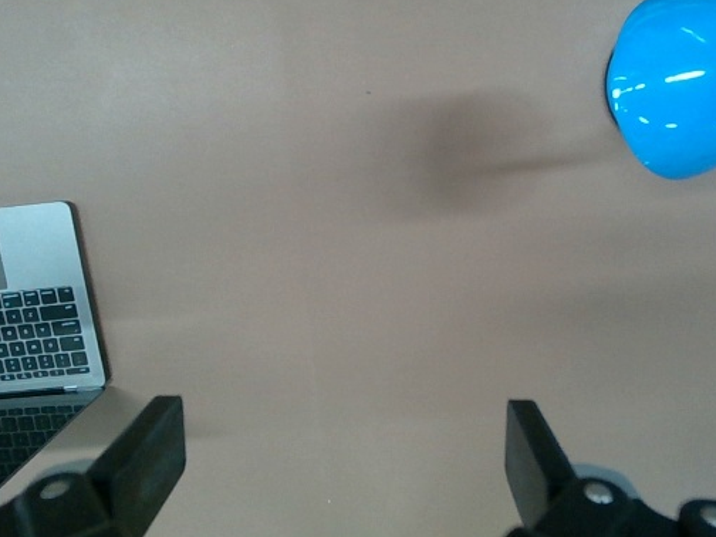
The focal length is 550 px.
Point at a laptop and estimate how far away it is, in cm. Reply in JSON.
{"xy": [17, 364], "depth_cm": 60.8}
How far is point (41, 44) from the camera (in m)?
0.559
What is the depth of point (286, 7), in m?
0.549
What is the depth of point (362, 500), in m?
0.634
